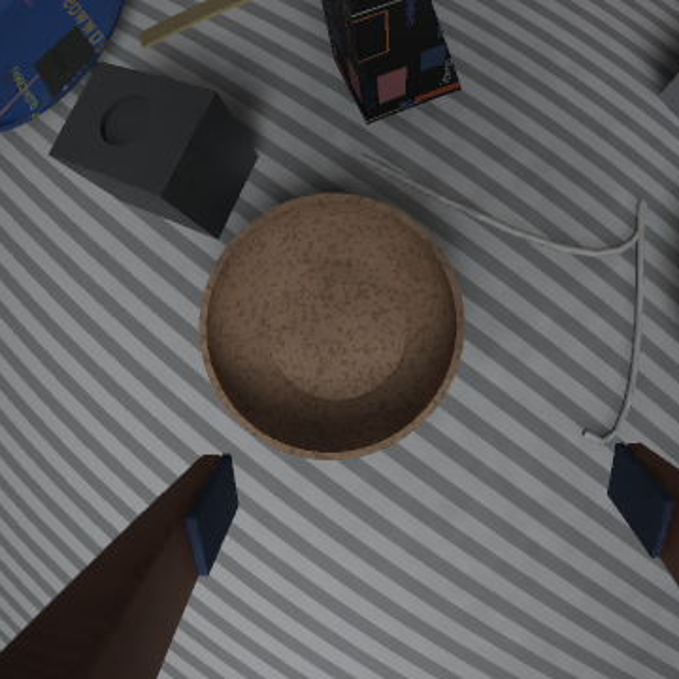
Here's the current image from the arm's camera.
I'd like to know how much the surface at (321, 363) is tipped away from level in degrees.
0°

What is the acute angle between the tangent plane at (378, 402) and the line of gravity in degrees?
50°

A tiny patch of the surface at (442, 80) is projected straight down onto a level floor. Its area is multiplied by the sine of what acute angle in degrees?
0°

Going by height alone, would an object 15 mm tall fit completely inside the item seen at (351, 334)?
yes

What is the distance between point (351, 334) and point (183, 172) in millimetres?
101 mm

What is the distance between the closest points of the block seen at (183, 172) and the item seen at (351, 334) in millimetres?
21 mm

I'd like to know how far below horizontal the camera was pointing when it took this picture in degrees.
82°

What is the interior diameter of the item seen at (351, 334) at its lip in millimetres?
101 mm

